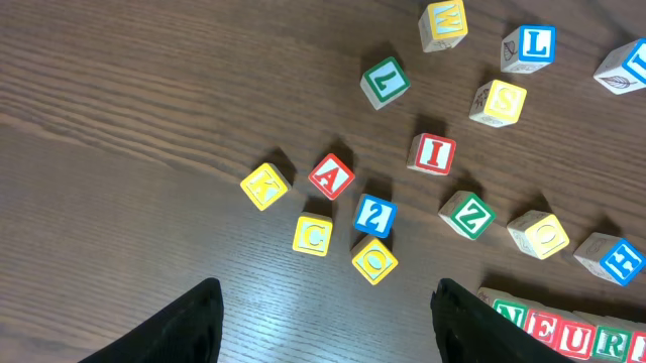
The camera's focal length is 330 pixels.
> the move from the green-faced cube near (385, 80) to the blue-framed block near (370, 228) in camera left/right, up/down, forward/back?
Left 1.1 centimetres, down 12.4 centimetres and forward 0.3 centimetres
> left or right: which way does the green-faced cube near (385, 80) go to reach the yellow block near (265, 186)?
Left
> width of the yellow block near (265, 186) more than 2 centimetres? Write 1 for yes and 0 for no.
1
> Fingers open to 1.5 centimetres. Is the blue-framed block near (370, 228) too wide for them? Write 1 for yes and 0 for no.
1
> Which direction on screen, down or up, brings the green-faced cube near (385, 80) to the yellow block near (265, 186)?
Down
